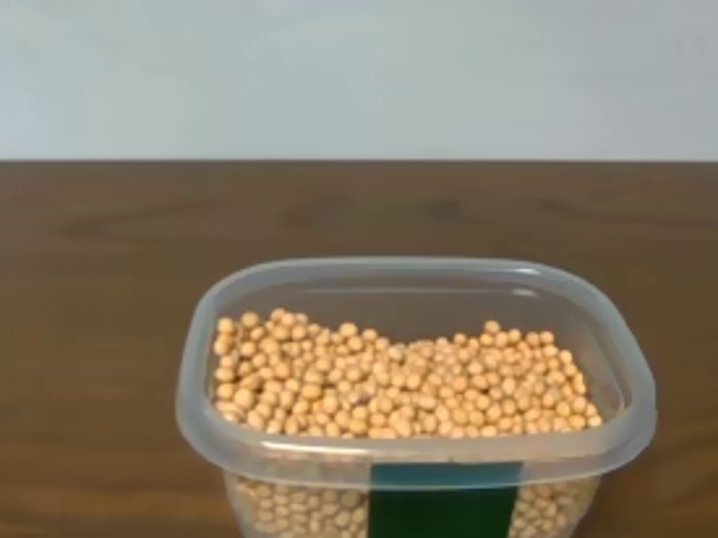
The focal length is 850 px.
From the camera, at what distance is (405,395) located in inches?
12.02

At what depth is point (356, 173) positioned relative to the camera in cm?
60.4

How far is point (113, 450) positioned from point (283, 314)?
0.314ft

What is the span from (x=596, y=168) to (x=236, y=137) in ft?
0.87

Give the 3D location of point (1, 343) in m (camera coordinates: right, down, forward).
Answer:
(-0.175, 0.037, 0.416)

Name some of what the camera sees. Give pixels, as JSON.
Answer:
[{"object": "clear tub", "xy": [416, 432]}]

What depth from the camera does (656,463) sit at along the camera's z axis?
0.35 metres

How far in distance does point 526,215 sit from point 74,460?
329 millimetres

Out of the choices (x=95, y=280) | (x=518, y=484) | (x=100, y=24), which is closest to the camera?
(x=518, y=484)

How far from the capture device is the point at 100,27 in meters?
0.57

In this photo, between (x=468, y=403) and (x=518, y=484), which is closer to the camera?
(x=518, y=484)

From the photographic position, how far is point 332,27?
580 millimetres

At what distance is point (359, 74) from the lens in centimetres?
59.7

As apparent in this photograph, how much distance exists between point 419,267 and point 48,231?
0.28 metres

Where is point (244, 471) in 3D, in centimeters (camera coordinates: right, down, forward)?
(-3.4, 6.0, 25.0)

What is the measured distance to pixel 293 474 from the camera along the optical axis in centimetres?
24.7

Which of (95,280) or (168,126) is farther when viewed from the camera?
(168,126)

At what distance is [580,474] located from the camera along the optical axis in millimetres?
255
